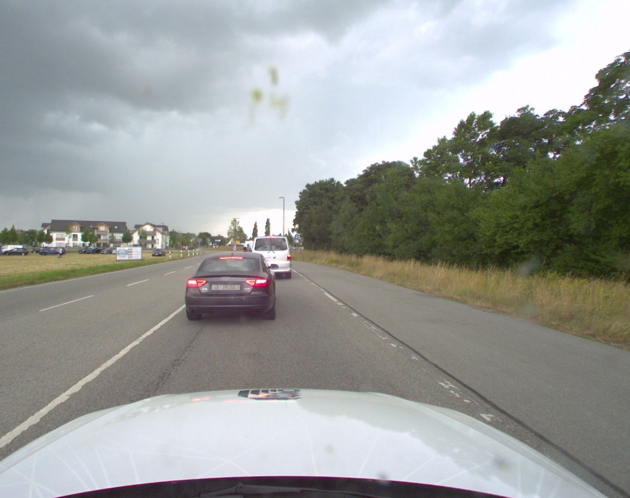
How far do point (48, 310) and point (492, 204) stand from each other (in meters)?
18.5

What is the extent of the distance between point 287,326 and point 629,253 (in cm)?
1408

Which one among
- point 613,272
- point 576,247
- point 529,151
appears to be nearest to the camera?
point 613,272

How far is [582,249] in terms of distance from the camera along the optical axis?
1691 cm

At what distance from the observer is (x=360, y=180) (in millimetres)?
58051

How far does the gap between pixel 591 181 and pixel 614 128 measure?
3.57 m

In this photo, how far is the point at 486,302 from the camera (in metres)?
11.7

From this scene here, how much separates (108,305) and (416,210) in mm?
21743

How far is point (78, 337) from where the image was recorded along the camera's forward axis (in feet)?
19.9

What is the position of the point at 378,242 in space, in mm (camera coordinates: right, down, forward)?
(4753, -491, 30988)

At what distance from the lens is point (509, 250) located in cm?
2039

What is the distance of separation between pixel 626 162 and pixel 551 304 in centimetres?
549

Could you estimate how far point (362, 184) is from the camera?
173 ft

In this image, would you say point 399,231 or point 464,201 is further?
point 399,231

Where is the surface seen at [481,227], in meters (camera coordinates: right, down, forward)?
(7.37, -0.97, 18.52)

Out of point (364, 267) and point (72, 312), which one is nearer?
point (72, 312)

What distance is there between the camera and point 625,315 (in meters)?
8.16

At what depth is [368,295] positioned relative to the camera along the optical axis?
12238 millimetres

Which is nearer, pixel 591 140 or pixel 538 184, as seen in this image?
pixel 591 140

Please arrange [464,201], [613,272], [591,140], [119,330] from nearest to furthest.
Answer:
[119,330] < [591,140] < [613,272] < [464,201]

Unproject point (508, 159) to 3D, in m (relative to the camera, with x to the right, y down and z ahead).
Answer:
(16.59, -7.79, 36.03)

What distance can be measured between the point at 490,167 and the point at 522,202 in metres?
16.4

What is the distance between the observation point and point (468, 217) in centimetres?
2192
